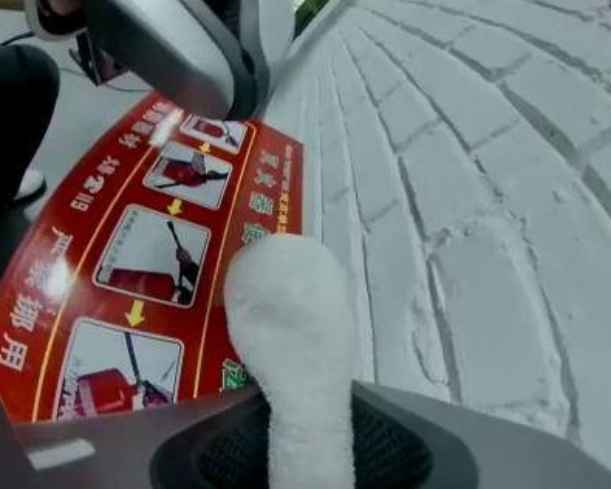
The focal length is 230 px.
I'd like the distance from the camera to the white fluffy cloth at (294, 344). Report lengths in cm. 8.1
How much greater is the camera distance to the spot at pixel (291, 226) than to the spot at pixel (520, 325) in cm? 12.0
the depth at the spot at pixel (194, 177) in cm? 18.4
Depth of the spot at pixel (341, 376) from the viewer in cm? 7.8
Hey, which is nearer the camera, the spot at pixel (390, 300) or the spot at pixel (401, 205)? spot at pixel (390, 300)
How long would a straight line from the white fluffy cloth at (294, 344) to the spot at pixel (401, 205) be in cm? 17.6
